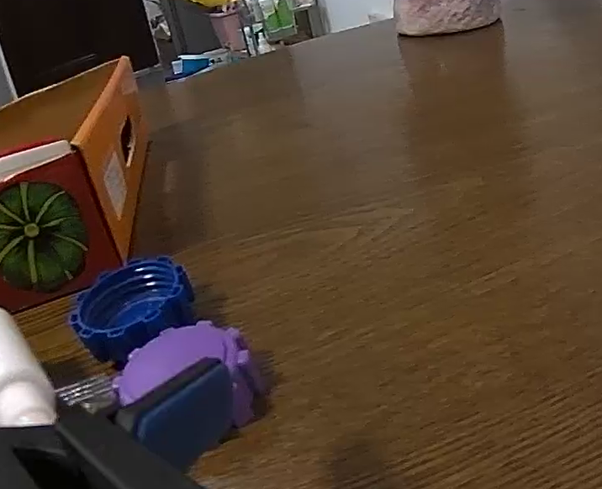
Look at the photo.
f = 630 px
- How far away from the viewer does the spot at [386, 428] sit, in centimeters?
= 18.3
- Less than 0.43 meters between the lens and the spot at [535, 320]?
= Yes.
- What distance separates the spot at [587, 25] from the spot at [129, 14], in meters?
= 4.328
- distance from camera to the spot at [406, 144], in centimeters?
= 35.7
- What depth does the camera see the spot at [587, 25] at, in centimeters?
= 49.4
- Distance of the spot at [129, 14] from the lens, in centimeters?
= 426.3
